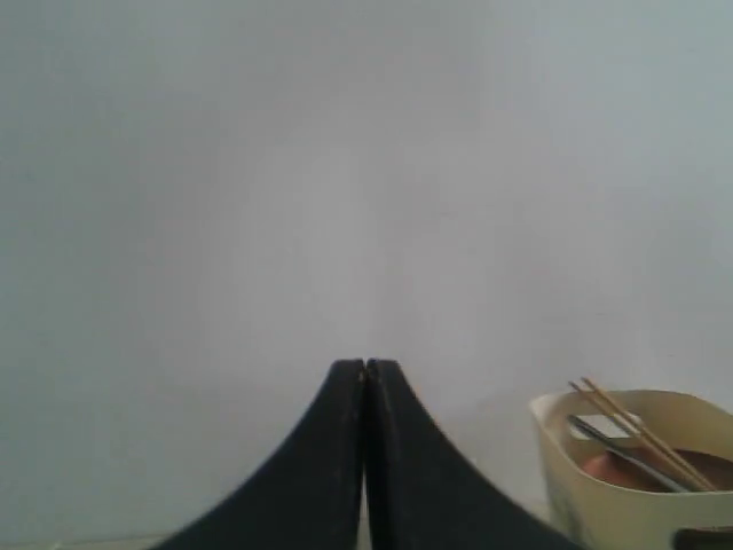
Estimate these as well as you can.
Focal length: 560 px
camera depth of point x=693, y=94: 65.8 centimeters
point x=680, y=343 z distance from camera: 67.7 centimeters
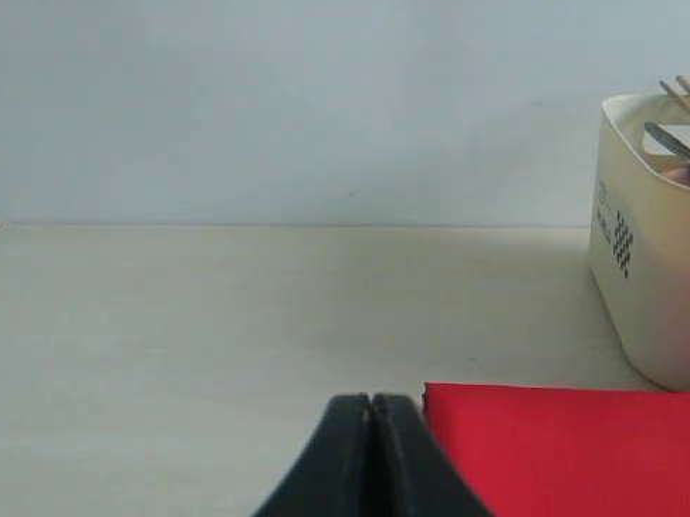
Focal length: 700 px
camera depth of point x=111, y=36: 62.2 centimeters
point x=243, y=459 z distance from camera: 40.9 centimeters
